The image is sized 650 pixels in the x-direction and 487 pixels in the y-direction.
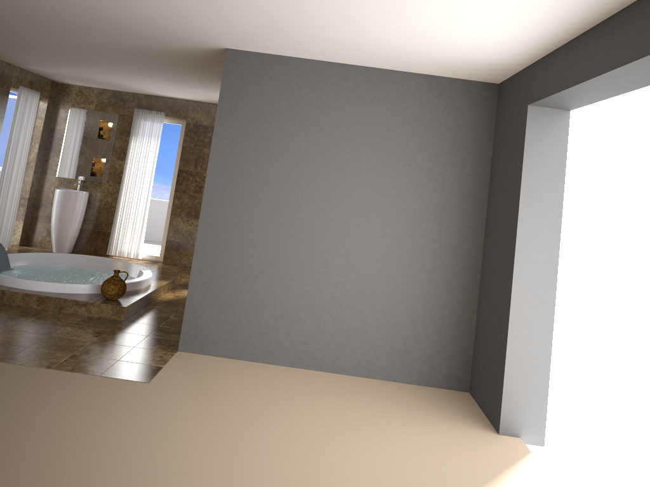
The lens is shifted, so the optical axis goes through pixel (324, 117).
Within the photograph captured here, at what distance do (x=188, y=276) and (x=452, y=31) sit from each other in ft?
18.3

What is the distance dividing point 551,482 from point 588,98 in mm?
2204

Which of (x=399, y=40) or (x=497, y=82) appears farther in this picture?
(x=497, y=82)

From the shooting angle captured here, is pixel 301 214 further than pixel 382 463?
Yes

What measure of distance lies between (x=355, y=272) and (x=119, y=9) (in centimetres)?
272

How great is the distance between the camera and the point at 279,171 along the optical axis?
455 centimetres

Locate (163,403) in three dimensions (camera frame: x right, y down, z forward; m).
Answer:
(-0.99, 1.76, 3.37)

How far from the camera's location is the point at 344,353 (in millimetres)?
4364

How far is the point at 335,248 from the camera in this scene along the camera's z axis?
447 cm

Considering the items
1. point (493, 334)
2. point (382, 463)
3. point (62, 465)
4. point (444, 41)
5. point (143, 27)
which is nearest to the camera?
point (62, 465)

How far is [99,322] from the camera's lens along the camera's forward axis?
485 centimetres

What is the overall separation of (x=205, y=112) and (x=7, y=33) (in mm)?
3451

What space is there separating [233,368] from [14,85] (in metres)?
5.29

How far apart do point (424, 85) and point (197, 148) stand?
4.75m

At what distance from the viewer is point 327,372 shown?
435 centimetres

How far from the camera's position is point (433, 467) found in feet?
9.93

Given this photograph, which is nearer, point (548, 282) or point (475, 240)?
point (548, 282)

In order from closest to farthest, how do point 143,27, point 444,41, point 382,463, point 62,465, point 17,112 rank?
point 62,465, point 382,463, point 444,41, point 143,27, point 17,112

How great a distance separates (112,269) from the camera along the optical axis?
6763 millimetres

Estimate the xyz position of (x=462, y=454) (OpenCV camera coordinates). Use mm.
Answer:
(809, 1986, 3230)

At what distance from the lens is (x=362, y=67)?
4.66m

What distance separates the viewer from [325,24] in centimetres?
363

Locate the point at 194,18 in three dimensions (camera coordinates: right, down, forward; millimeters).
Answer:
(-931, -706, 3915)
